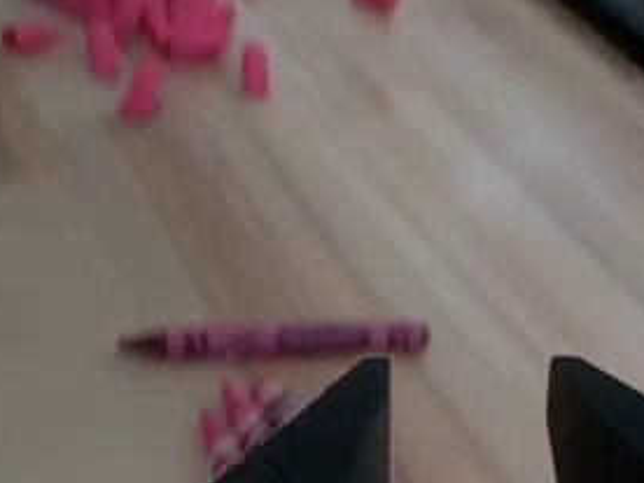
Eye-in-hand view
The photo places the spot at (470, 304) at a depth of 25.5cm.
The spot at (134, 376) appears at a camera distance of 21.6cm.
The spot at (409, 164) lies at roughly 30.2cm from the camera.
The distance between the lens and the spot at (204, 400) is 21.4cm.
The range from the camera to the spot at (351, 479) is 7.1cm.
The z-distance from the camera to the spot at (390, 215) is 27.9cm.
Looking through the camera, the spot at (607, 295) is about 26.8cm away.
